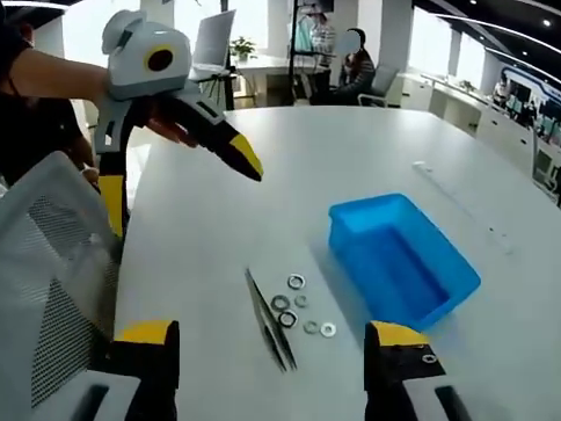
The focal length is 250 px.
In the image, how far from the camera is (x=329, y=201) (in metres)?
0.373

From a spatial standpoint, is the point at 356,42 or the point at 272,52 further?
the point at 272,52

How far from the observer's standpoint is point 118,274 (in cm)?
24.5

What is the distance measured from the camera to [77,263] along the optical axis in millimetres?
208

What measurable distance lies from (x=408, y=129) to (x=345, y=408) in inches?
31.10

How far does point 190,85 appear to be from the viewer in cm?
21.6

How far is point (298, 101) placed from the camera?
2.352m

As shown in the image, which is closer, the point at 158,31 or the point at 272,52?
the point at 158,31

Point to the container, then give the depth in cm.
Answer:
[402,259], 28.2 cm

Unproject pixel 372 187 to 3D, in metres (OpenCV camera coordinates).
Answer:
(0.163, -0.041, 0.411)

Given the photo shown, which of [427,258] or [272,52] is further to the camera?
[272,52]

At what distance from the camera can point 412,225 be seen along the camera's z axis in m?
0.292

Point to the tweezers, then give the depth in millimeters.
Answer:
(270, 321), 219 millimeters

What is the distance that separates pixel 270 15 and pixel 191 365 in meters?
4.271

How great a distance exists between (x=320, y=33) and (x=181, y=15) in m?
2.593

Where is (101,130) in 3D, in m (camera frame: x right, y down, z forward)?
(-0.152, -0.069, 0.161)

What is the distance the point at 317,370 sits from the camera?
0.594ft

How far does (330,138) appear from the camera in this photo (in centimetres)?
57.2

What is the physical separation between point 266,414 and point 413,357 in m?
0.151

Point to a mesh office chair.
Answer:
[30,280]
